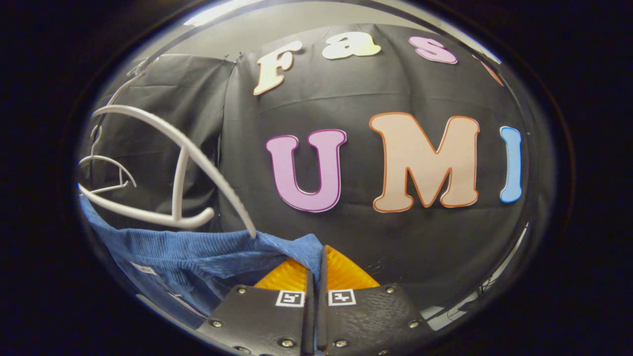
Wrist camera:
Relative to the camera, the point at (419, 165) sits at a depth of 34 cm.
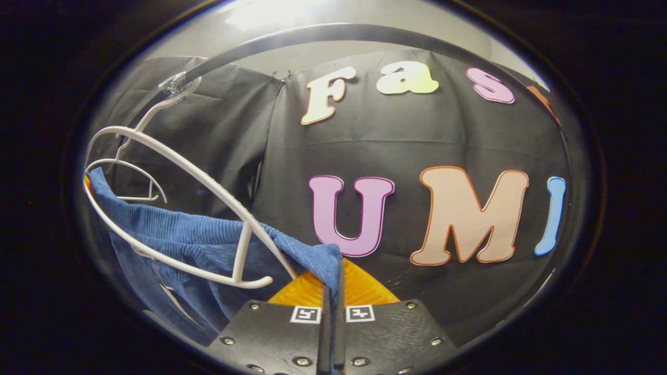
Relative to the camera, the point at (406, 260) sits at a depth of 40 cm.
